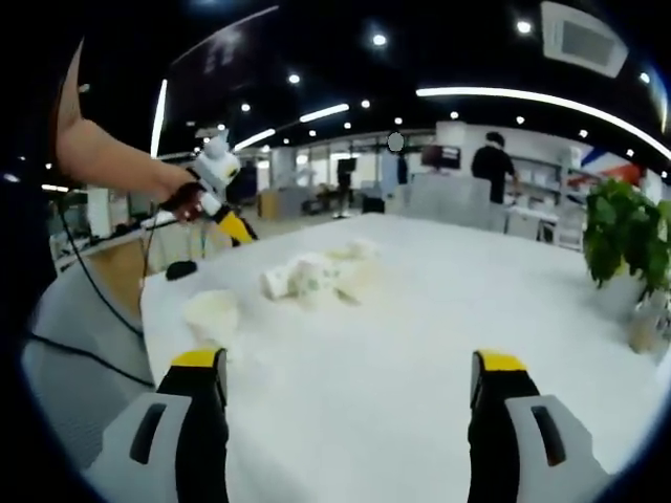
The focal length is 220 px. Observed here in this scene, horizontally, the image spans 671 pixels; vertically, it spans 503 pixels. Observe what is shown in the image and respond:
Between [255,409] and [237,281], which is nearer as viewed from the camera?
[255,409]

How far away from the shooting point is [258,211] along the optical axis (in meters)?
5.26

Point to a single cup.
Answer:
(212, 312)

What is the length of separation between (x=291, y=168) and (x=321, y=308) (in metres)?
5.48

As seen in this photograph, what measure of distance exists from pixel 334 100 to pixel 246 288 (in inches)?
187.77

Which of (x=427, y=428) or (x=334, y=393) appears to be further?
(x=334, y=393)

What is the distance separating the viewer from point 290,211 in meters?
5.29

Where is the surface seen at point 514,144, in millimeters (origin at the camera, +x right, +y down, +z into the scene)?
(3594, -2372, 3295)

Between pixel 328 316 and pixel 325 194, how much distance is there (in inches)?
210.31

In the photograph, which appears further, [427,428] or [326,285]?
[326,285]

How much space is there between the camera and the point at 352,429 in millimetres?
157

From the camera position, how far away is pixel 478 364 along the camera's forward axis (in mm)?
79

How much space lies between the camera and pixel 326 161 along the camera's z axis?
5229 millimetres

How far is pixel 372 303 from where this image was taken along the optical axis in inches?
14.70

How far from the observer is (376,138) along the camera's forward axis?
513.6 centimetres

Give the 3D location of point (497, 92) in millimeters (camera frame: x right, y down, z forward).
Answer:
(2331, -2503, 2117)

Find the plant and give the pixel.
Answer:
[624,246]

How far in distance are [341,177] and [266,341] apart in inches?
199.93

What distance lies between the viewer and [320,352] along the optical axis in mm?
260
